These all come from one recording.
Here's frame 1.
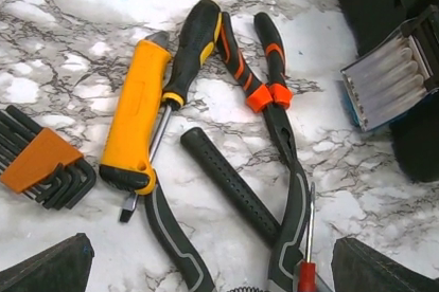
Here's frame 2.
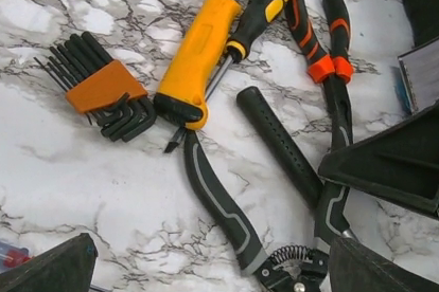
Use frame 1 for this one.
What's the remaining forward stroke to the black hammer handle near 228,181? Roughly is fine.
roughly 0.12 m

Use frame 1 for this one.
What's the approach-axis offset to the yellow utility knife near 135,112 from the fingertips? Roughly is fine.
roughly 0.15 m

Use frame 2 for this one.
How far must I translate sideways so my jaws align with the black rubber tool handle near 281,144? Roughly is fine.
right 0.04 m

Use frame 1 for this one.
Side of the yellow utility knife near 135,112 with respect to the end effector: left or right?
left

